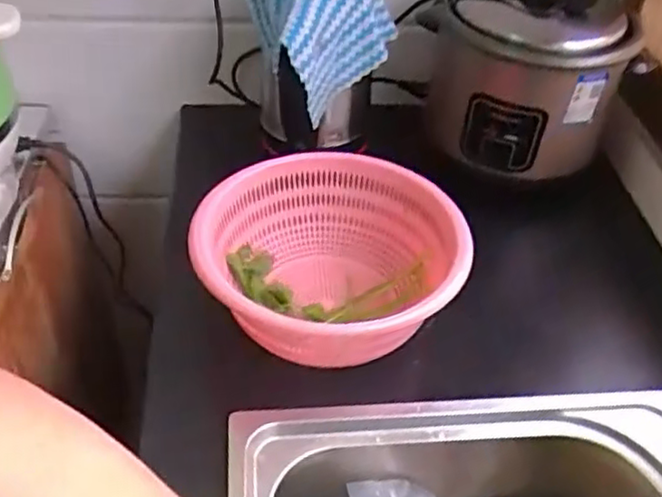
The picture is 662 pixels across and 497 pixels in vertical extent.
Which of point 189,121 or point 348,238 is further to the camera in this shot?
point 189,121

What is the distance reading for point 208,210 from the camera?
0.682m

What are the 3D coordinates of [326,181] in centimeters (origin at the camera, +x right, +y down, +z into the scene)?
(-0.4, -7.1, 74.6)

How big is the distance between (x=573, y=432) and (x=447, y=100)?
0.470 meters

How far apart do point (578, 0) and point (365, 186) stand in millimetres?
325

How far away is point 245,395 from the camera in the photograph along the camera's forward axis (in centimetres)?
63.6

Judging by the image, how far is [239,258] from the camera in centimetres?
71.8

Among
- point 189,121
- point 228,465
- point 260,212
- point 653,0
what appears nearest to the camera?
point 228,465

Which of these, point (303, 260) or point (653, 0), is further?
point (653, 0)

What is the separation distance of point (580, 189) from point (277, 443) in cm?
55.9

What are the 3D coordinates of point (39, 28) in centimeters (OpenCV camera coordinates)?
(-34.8, -26.2, 83.7)

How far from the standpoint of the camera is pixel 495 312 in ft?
3.590

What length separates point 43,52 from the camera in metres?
0.861

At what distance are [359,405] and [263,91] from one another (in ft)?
1.707

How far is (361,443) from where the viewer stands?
0.637 meters

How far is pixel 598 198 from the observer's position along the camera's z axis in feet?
3.139

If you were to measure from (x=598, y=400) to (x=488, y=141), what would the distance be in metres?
0.327

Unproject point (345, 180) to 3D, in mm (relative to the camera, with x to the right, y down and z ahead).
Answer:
(16, -72, 739)

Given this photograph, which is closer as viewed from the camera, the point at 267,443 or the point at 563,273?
the point at 267,443

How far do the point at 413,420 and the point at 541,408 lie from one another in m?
0.119

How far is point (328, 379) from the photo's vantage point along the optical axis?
2.144 ft

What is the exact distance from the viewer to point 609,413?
651mm

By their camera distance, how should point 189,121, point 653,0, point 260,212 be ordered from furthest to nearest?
point 189,121 → point 653,0 → point 260,212
